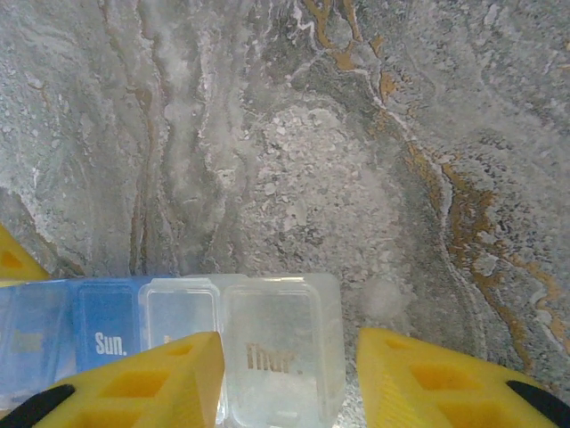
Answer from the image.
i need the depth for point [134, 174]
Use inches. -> 5.4
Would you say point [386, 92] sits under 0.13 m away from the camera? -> Yes.
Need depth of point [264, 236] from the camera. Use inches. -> 4.5
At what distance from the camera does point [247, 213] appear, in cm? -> 11.7
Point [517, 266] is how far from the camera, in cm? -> 8.6
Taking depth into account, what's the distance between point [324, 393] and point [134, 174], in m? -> 0.105
